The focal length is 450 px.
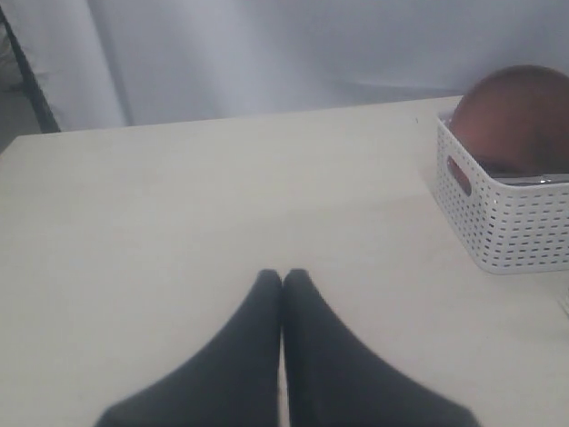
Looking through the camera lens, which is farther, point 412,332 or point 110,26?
point 110,26

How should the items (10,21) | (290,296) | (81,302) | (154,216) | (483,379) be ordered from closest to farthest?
(290,296), (483,379), (81,302), (154,216), (10,21)

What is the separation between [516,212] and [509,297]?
0.238 feet

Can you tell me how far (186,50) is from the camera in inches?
26.93

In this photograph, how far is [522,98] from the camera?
0.39m

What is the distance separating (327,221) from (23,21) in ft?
1.80

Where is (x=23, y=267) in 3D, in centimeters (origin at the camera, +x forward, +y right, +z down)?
(44.7, -25.6, 5.3)

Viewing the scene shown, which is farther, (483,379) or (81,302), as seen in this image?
(81,302)

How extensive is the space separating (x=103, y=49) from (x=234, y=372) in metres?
0.72

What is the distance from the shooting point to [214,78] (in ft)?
2.34

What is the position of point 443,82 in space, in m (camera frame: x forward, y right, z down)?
(0.756, 0.270, -0.224)

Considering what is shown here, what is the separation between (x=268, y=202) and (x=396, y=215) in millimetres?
141

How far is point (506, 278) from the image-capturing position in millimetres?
387

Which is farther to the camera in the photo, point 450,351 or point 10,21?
point 10,21

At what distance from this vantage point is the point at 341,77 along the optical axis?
29.01 inches

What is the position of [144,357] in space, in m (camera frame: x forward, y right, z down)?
(0.351, -0.107, 0.110)

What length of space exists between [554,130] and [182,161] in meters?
0.43

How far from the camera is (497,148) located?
1.283 feet

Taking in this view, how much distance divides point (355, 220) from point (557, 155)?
188 millimetres

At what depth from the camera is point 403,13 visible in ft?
2.23

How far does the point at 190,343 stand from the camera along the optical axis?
35.8 cm

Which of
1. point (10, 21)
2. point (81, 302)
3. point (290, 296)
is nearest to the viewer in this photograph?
point (290, 296)

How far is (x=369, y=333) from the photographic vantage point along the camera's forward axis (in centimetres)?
35.2
